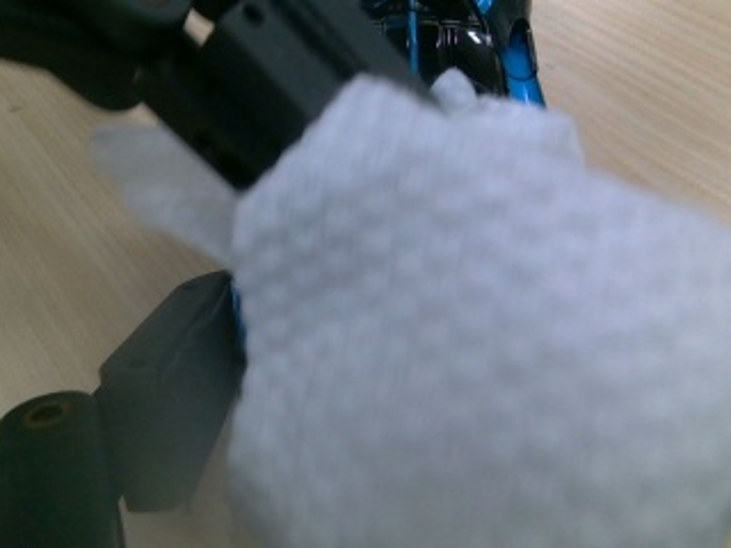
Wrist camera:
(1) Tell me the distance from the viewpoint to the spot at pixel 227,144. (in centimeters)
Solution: 6.6 centimeters
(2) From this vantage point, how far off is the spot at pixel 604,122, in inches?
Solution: 5.6 inches
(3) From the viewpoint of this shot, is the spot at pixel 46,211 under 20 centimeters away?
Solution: yes
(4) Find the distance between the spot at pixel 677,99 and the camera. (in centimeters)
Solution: 14.6 centimeters
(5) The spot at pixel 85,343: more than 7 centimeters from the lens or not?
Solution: yes
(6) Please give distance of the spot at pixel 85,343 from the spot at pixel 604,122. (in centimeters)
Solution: 14.6 centimeters
